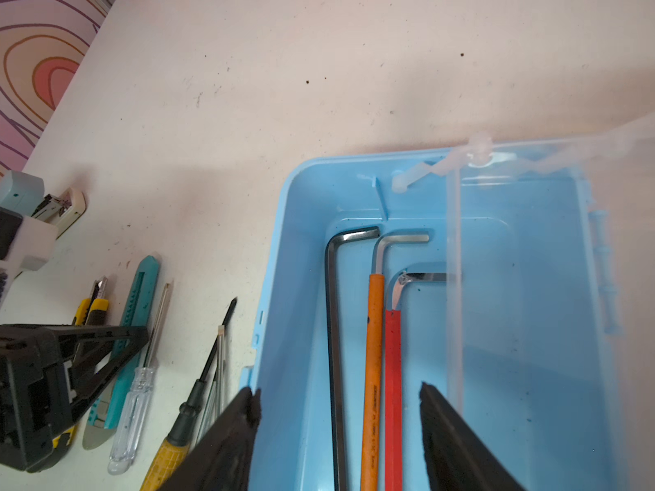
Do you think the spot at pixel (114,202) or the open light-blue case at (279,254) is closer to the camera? The open light-blue case at (279,254), I think.
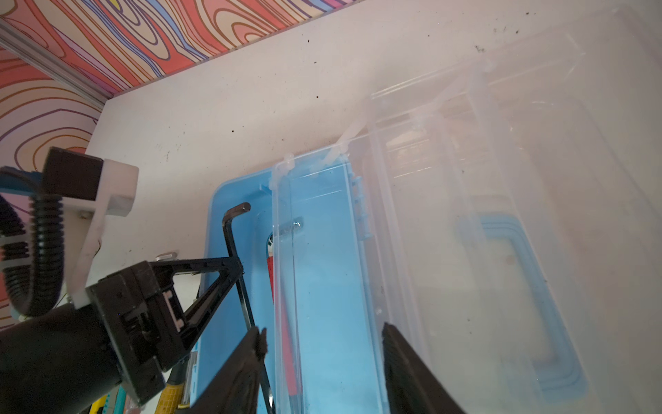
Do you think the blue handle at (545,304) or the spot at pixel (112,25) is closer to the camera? The blue handle at (545,304), I think.
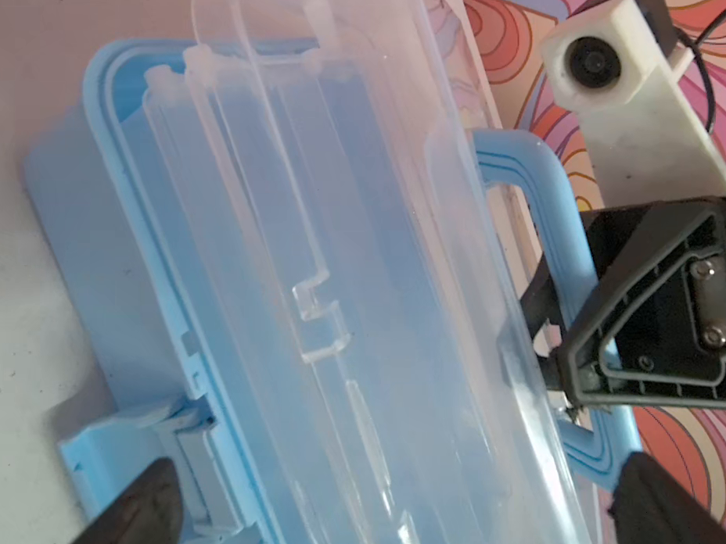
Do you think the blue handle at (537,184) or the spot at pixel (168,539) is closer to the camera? The spot at pixel (168,539), I think.
